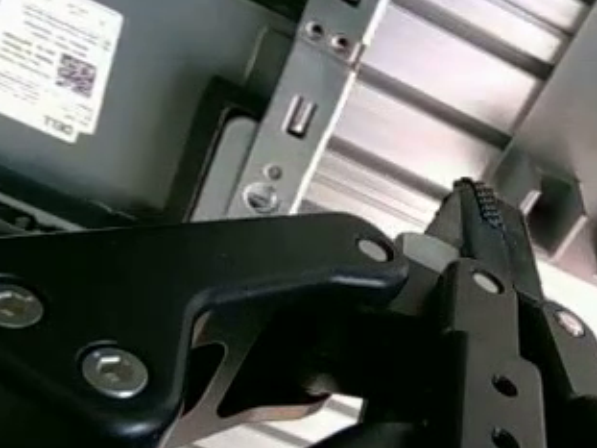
1. nearer the camera? point column 167, row 106 or point column 164, row 375
[A] point column 167, row 106 [B] point column 164, row 375
B
2. Let me know whether point column 429, row 202 is farther from the camera than 300 millimeters.
[A] Yes [B] No
A
3. Along the viewing direction, how far away is point column 346, row 183?
[A] 850 millimeters [B] 399 millimeters
B
4. Which one's nearer, point column 402, row 316 or point column 43, row 347?
[A] point column 402, row 316 [B] point column 43, row 347
B
5. Quick one: depth of point column 81, row 329?
[A] 166 millimeters [B] 82 millimeters [C] 20 millimeters [D] 41 millimeters
B
6. What is the true 3D distance from point column 402, row 316 to point column 167, row 106?
[A] 64 millimeters [B] 129 millimeters [C] 32 millimeters
B
